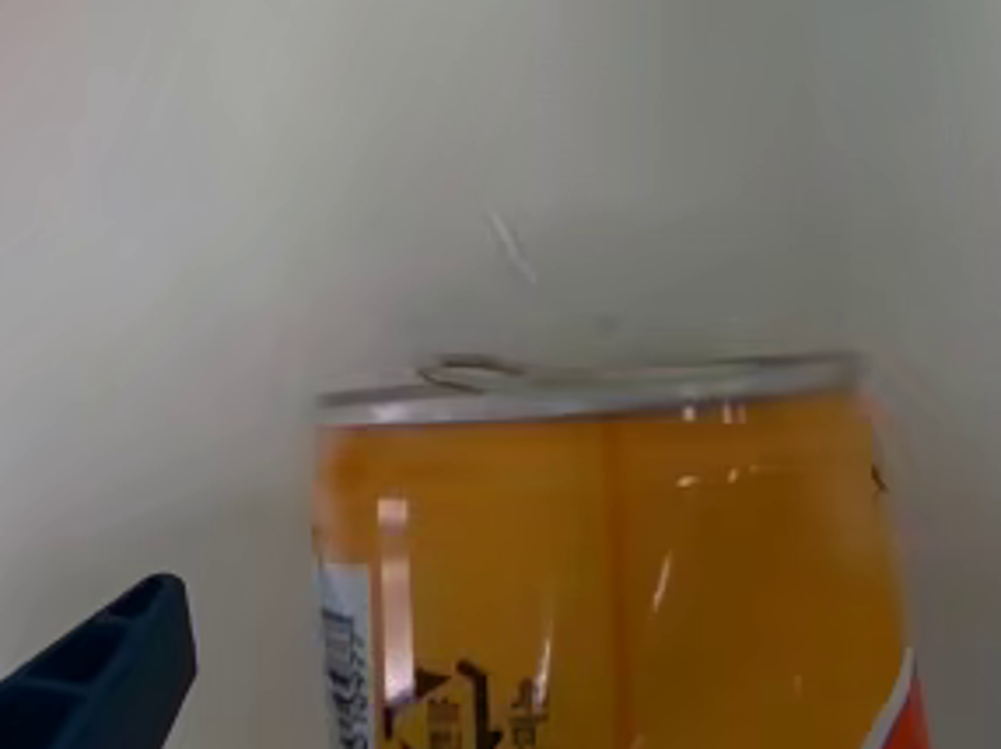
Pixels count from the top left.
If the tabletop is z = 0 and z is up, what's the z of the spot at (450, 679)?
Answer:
Relative to the tabletop, the height of the spot at (450, 679) is 5.3cm.
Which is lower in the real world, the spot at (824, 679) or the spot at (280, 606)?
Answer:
The one that's lower is the spot at (280, 606).
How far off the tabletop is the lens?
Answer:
The lens's height over the tabletop is 15.5cm.
